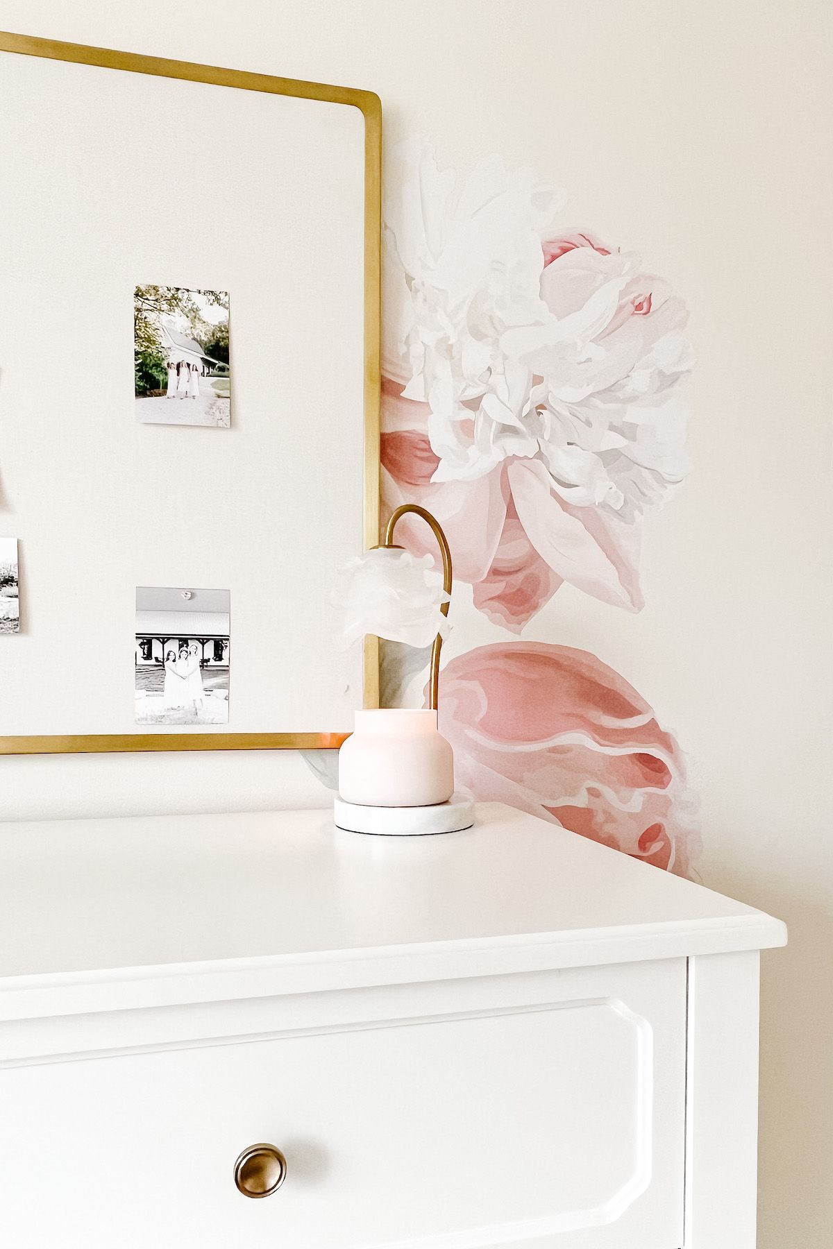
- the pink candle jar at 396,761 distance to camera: 1.34 m.
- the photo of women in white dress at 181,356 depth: 1.47 m.
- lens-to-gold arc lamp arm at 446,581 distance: 1.43 m.
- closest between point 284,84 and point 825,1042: Point 284,84.
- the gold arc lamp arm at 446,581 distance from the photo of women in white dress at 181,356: 0.36 m.
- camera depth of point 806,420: 1.72 m.
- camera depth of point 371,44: 1.55 m.
